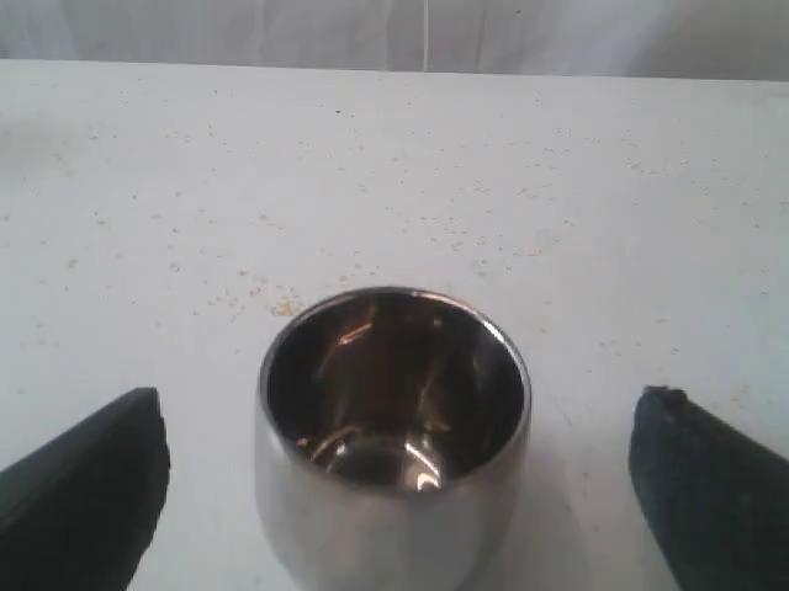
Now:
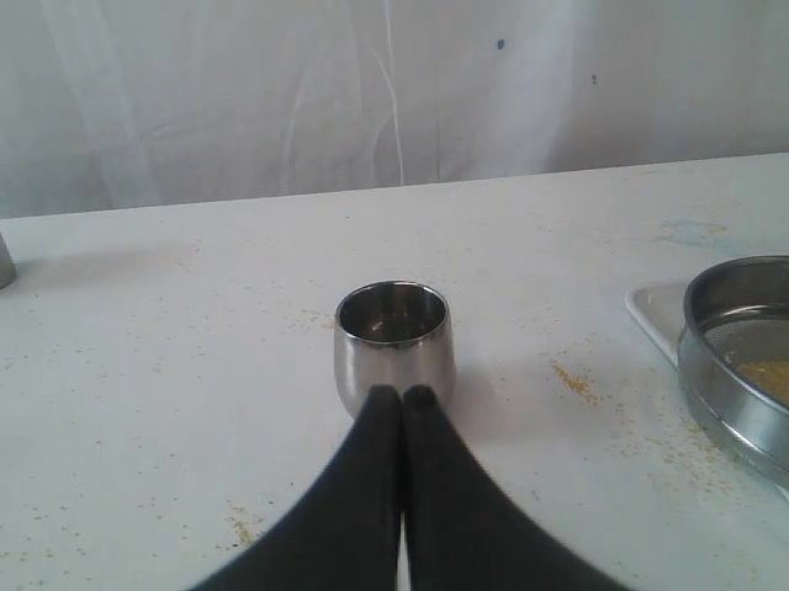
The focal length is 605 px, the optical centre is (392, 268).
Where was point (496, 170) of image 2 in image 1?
[559, 66]
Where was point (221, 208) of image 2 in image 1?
[155, 75]
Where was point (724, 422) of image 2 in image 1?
out of view
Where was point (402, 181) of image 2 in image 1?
[424, 66]
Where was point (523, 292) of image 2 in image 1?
[615, 282]
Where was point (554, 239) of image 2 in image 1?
[658, 188]
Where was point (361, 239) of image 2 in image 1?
[355, 152]
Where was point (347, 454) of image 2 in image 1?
on the gripper
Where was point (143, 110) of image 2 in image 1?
out of view
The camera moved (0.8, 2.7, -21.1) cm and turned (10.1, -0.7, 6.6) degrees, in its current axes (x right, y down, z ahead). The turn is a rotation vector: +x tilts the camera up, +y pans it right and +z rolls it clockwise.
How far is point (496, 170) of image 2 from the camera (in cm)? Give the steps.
Match in image 1: (559, 66)
Lens distortion: small
Without the rotation = (559, 66) rotated by (-10.1, 0.7, -6.6) degrees = (542, 161)
Disparity in x = 542 - 496 = 46 px
Pixels from centre = 542 - 392 = 150 px
Depth = (focal length * move right - pixels from centre * move ahead) / disparity = (605 * 0.8 - 150 * (-21.1)) / 46 = (484 - (-3165)) / 46 = 3649 / 46 = 79.3 cm
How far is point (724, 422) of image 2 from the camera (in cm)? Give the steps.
Match in image 1: out of view, so can't triangulate
Depth: about 33.4 cm
